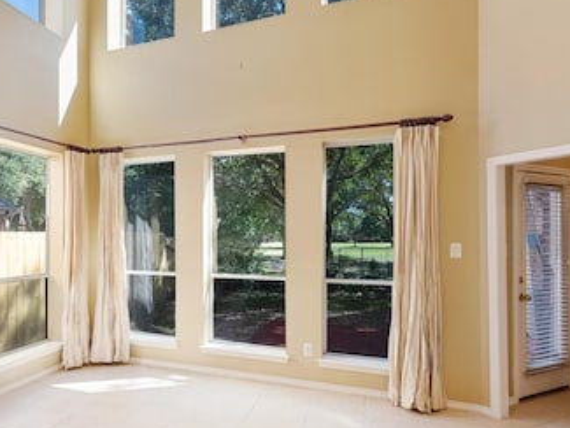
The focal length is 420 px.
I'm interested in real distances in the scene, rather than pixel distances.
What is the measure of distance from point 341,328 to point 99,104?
3526mm

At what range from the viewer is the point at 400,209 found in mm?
3799

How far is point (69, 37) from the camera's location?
13.9ft

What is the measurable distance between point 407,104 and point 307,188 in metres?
1.07

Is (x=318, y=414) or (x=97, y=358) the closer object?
(x=318, y=414)

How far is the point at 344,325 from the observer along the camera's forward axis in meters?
4.09

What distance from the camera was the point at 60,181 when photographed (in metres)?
4.10

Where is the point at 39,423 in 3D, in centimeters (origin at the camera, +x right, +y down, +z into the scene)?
(-184, 158, 277)

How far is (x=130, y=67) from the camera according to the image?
4.47 metres

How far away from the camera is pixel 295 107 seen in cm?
411

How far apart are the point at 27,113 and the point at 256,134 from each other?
2203 millimetres

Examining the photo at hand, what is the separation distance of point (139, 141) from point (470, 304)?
347cm

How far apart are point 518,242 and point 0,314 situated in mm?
4640

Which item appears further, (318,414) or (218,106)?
(218,106)

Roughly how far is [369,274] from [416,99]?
5.10 feet

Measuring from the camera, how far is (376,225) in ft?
13.3

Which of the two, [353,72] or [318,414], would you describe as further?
[353,72]

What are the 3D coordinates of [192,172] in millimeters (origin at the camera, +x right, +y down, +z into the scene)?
(-1002, -424, 4284)

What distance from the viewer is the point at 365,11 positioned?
4.03 m

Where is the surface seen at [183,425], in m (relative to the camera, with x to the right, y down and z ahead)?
(-0.77, 1.57, 2.96)

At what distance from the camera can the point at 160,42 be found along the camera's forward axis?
4.42 m
